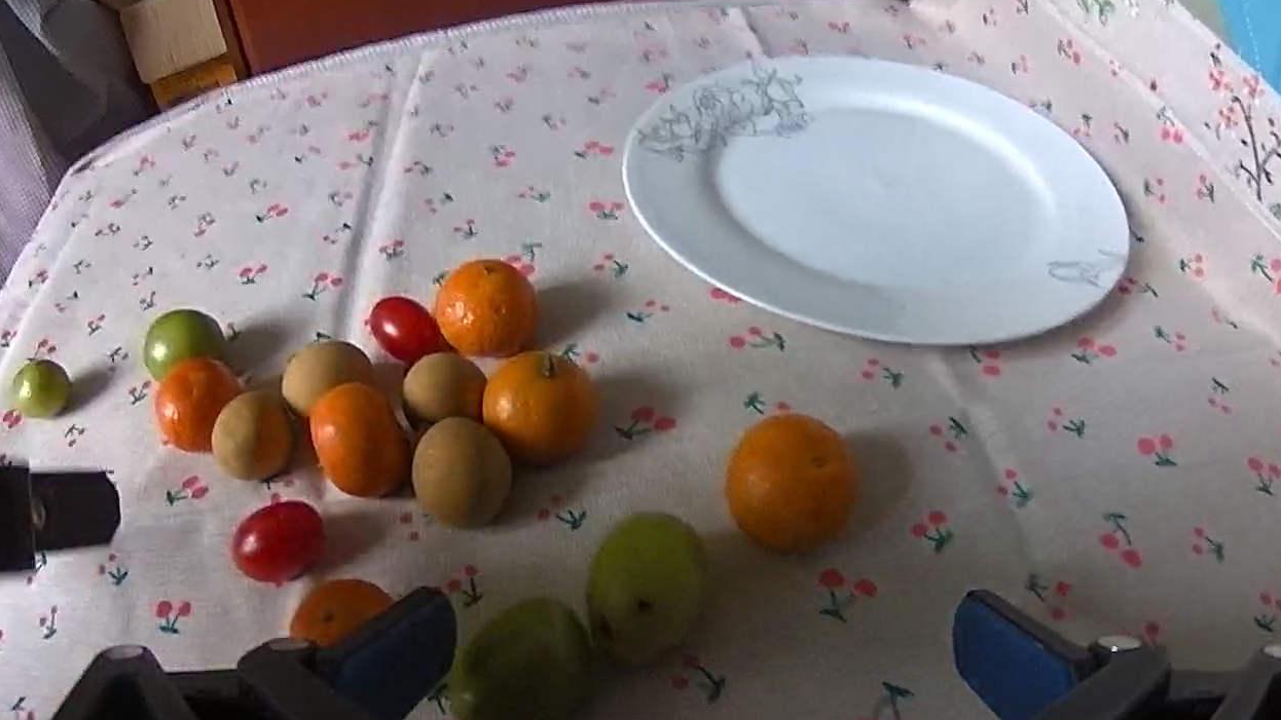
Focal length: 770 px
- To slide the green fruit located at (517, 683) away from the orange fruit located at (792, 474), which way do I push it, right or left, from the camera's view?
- left
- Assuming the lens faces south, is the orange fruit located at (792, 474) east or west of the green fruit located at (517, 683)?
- west
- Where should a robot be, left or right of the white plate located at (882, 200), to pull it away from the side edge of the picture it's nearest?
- left
